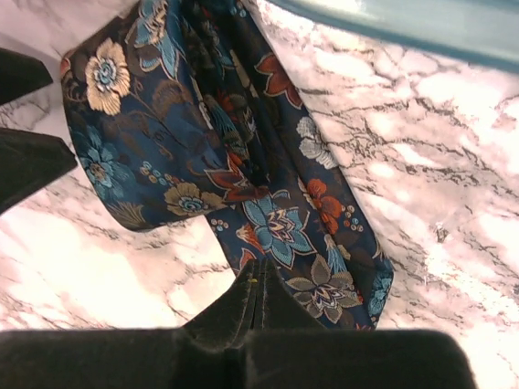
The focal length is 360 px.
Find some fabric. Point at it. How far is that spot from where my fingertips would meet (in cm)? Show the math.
Where the fingertips would meet: pixel (260, 268), depth ≈ 14.9 cm
Fabric: pixel (191, 123), depth ≈ 12.1 cm
Forward = object depth - fingertip depth = 12.1 - 14.9 = -2.8 cm
Right of the fingertips ≈ -2.2 cm
Down from the fingertips ≈ -5.3 cm
Total distance = sqrt(forward^2 + right^2 + down^2) = sqrt((-2.8)^2 + (-2.2)^2 + (-5.3)^2) = 6.4 cm
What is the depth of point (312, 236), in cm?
17.0
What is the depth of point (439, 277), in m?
0.17
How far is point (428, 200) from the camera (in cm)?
15.8
